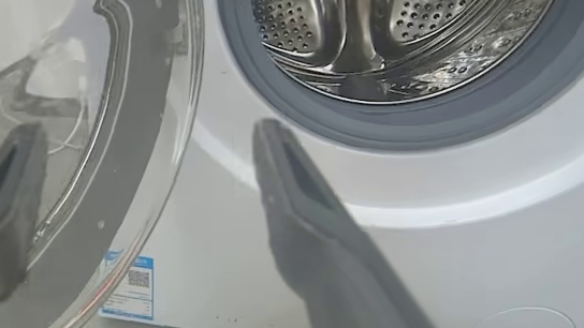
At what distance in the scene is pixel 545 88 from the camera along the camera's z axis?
1.757 feet

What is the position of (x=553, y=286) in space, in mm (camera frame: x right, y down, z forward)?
(269, 127, 644)

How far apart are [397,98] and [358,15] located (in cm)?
9.7

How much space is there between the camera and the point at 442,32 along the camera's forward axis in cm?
52.4

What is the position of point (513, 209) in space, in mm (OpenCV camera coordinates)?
(211, 43, 585)

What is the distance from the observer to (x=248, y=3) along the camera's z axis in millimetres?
480

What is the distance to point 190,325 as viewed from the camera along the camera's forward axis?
2.250ft

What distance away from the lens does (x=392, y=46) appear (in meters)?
0.534

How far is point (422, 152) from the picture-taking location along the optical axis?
569 millimetres

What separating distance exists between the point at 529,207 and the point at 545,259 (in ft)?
0.242

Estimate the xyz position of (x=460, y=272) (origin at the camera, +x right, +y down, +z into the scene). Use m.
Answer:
(0.173, 0.115, 0.632)

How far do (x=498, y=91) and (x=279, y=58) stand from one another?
0.672 ft

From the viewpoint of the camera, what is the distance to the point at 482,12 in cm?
51.0

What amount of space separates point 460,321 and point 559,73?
30.1 cm

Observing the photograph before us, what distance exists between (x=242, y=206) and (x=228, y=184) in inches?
1.23

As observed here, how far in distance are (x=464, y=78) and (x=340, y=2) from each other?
0.138 metres

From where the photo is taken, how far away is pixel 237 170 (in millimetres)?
557

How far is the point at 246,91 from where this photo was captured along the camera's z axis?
0.528 meters
